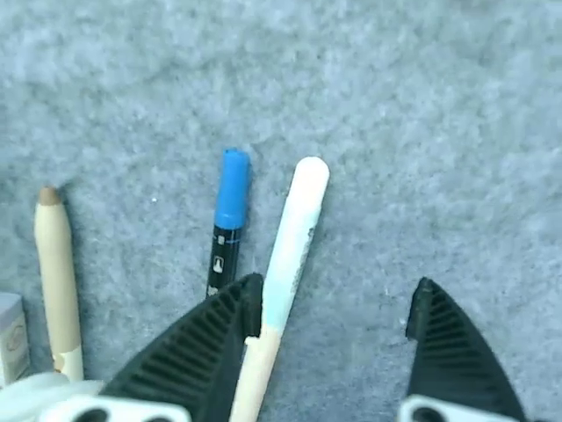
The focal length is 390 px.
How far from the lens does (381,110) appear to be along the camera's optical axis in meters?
0.13

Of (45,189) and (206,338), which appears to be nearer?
(206,338)

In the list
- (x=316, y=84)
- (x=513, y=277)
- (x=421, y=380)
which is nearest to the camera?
(x=421, y=380)

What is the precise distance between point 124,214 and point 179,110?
0.04 m

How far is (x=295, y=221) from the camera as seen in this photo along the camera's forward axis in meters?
0.14

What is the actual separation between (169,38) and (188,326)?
0.279ft

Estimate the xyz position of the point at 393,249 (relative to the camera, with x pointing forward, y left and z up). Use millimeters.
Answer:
(146, -38, -14)

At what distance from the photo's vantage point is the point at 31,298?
0.527 ft

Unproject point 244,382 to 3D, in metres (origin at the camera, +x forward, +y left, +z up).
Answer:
(0.166, 0.020, -0.072)

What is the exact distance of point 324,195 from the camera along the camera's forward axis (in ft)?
0.46

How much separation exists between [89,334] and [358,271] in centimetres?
11.5

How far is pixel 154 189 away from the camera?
5.52 inches

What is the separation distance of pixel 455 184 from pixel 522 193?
0.02m

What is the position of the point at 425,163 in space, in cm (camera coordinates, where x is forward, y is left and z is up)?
(13.4, -4.5, 1.6)

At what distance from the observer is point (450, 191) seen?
0.451 feet

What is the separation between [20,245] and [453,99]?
164 mm

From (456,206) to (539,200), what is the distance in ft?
0.09

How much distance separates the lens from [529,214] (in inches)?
5.50

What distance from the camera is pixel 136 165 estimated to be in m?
0.14

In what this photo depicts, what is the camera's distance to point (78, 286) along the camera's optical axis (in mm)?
157

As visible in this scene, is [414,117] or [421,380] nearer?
[421,380]

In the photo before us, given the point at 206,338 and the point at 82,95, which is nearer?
the point at 206,338

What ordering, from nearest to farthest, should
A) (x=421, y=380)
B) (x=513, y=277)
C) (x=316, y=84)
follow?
(x=421, y=380) < (x=316, y=84) < (x=513, y=277)
